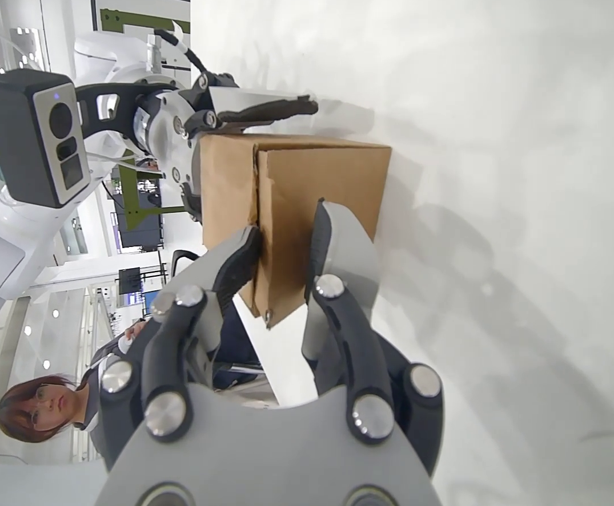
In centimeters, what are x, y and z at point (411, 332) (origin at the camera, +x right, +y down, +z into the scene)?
(5.8, 4.4, 16.0)

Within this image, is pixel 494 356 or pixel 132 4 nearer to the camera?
pixel 494 356

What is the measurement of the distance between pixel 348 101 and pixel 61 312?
265.20 inches

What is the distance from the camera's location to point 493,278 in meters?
0.116

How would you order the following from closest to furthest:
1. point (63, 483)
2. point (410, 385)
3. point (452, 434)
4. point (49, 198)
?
1. point (410, 385)
2. point (49, 198)
3. point (452, 434)
4. point (63, 483)

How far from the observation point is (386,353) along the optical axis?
80 millimetres

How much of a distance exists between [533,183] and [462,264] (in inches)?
1.72

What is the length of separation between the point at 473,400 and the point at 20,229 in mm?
465

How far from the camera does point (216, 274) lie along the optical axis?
0.311 ft

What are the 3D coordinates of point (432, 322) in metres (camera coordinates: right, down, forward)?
(0.064, 0.035, 0.147)

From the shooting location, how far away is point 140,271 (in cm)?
514.4

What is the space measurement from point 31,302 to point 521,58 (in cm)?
705.7

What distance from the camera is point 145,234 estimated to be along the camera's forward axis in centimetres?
468.0

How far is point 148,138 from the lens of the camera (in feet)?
0.598

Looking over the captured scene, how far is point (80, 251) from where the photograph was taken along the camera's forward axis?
520.9 cm

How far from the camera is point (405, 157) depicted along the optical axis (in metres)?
0.138

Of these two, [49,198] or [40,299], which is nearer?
[49,198]
